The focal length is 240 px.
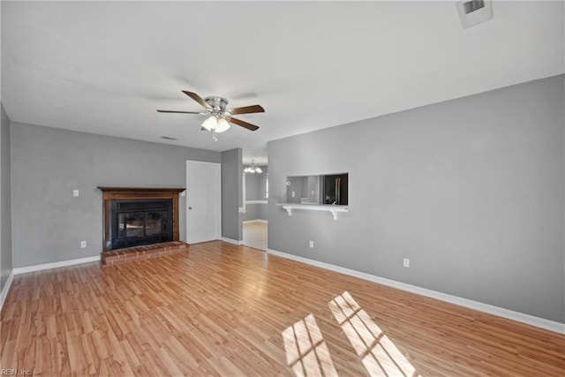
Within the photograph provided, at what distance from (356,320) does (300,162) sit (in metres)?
2.92

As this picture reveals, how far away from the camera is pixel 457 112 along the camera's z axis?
290 cm

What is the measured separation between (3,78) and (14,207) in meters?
2.63

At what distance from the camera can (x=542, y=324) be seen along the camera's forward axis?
2.40 m

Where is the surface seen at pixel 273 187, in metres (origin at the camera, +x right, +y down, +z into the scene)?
(-0.21, -0.02, 5.21)

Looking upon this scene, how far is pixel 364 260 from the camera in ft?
12.2

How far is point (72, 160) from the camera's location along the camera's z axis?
4.44 m

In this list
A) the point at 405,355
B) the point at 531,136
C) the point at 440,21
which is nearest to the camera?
the point at 440,21

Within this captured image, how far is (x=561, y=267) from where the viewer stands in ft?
7.66

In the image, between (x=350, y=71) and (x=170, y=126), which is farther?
(x=170, y=126)

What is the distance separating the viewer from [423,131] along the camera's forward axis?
125 inches

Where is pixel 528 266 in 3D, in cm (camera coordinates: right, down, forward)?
(261, 82, 249)

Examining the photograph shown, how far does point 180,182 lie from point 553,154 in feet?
20.9

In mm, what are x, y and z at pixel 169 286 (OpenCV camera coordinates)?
(-1652, 1427, 3422)

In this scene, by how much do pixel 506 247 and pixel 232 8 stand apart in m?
3.50

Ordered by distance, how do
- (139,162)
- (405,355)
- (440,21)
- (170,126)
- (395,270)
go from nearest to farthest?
(440,21) → (405,355) → (395,270) → (170,126) → (139,162)

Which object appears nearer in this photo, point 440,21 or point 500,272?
point 440,21

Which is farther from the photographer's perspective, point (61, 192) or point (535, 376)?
point (61, 192)

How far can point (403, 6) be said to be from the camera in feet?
4.88

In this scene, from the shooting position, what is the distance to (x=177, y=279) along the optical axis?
3691 millimetres

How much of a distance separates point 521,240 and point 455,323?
1.14m

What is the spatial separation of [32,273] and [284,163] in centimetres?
479

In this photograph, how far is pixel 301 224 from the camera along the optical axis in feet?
15.2
